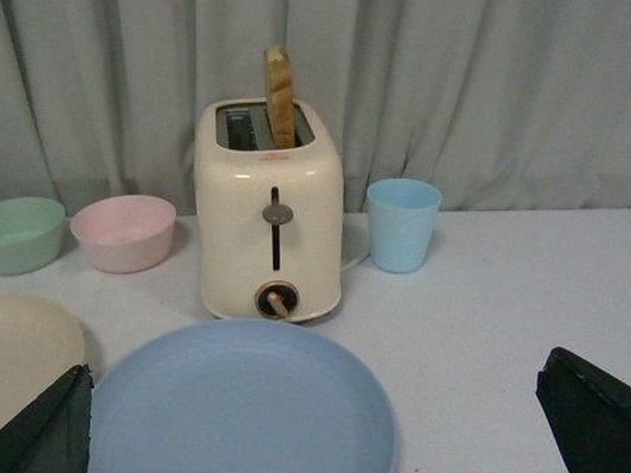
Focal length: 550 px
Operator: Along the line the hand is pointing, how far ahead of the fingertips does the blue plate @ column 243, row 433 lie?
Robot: 211 mm
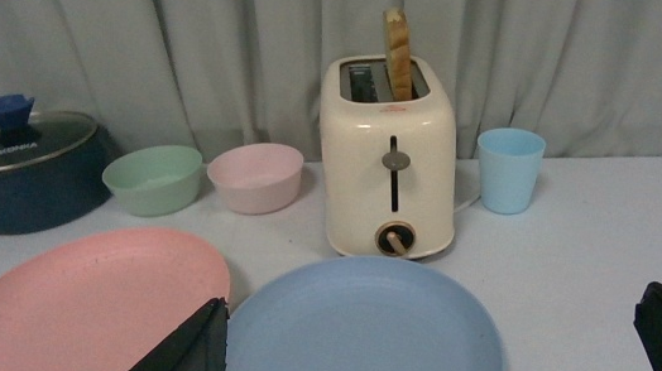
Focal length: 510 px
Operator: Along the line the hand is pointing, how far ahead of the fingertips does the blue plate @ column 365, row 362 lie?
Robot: 208 mm
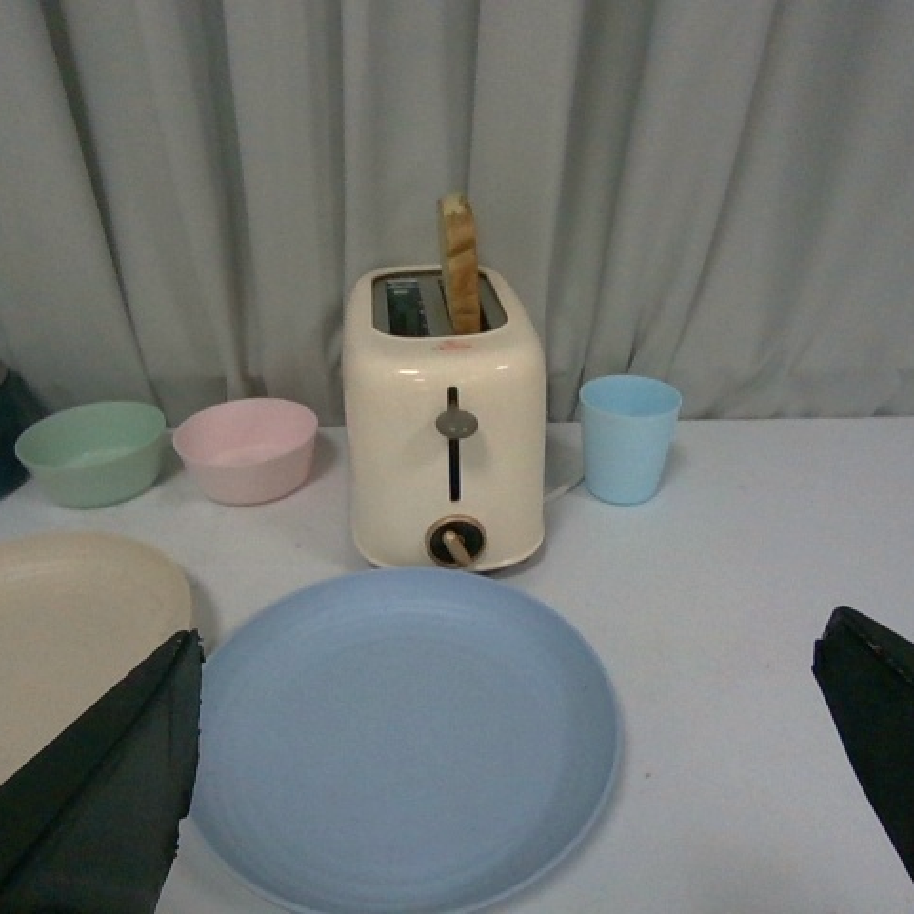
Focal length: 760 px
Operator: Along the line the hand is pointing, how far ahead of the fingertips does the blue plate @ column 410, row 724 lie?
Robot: 211 mm
